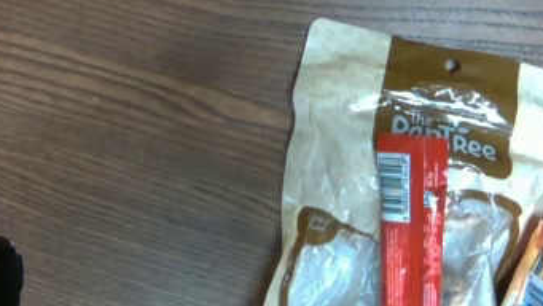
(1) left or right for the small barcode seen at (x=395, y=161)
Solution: right
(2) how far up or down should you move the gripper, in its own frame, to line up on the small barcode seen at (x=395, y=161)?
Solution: down 71 mm
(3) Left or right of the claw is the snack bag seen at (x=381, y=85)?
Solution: right
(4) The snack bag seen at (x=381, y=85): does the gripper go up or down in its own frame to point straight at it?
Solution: down
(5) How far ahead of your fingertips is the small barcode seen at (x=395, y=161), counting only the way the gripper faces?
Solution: 136 mm
